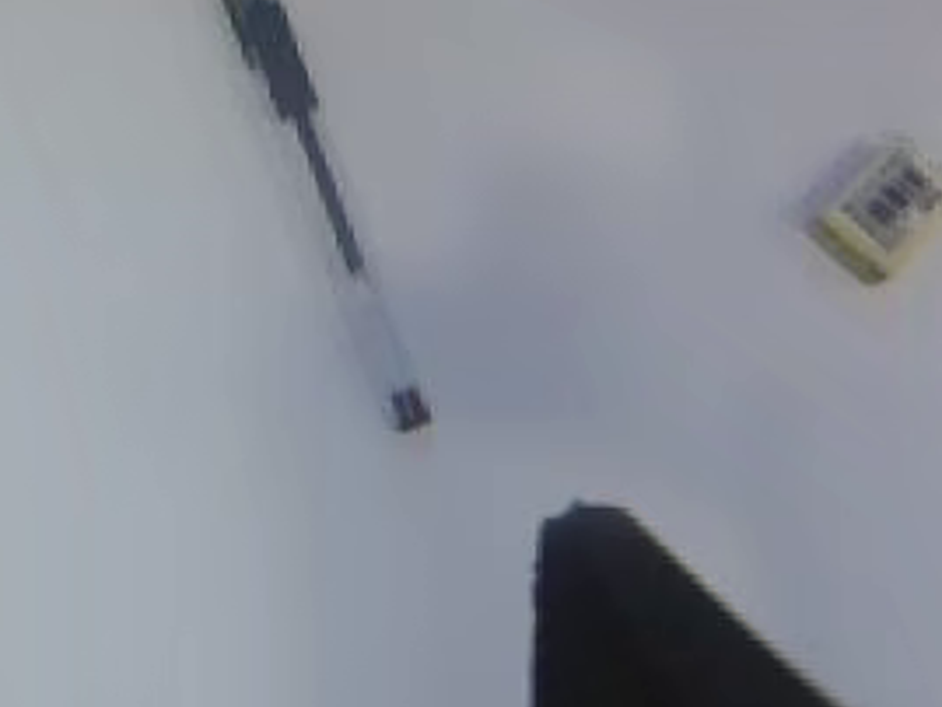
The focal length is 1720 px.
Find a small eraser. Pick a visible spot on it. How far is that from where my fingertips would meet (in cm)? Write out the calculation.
Where the fingertips would meet: pixel (249, 633), depth ≈ 12.0 cm
Small eraser: pixel (880, 204), depth ≈ 42.3 cm
Ahead = object depth - fingertip depth = 42.3 - 12.0 = 30.3 cm
Right of the fingertips ≈ 16.0 cm
Down from the fingertips ≈ -2.6 cm
Total distance = sqrt(ahead^2 + right^2 + down^2) = sqrt(30.3^2 + 16.0^2 + (-2.6)^2) = 34.4 cm
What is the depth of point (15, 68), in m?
0.430
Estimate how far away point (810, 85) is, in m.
0.445
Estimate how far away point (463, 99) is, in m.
0.436
